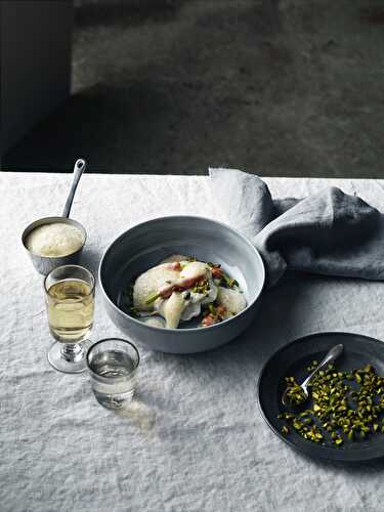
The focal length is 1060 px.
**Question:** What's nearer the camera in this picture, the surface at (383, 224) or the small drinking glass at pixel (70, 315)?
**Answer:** Pretty sure it's the small drinking glass at pixel (70, 315).

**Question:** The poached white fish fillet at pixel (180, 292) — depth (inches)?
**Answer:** Close to 51.3 in.

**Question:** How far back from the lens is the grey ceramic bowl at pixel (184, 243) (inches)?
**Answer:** About 56.4 in.

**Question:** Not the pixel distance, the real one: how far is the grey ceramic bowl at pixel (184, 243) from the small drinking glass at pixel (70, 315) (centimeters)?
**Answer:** That's roughly 25.3 cm.

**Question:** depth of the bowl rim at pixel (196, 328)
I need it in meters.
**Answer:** I'd say 1.272 m.

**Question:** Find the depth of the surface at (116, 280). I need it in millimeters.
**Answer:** It's 1383 mm away.

